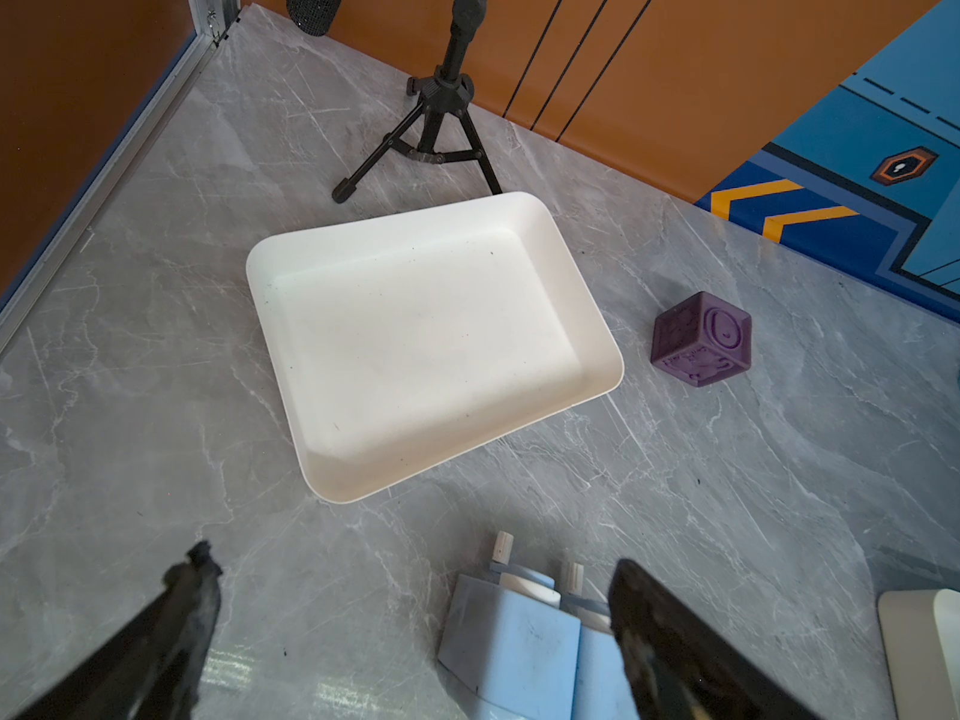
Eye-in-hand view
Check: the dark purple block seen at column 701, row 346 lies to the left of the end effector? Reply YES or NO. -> NO
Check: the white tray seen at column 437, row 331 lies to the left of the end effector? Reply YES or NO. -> NO
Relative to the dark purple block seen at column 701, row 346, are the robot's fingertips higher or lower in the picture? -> lower
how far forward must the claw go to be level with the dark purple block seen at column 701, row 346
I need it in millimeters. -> 259
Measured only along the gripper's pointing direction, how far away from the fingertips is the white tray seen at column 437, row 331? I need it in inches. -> 10
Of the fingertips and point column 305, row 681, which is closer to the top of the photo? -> the fingertips
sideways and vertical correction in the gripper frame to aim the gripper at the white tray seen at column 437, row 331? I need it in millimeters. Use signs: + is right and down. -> [15, 54]
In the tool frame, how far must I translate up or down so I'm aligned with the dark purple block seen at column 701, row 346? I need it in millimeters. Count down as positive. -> 67
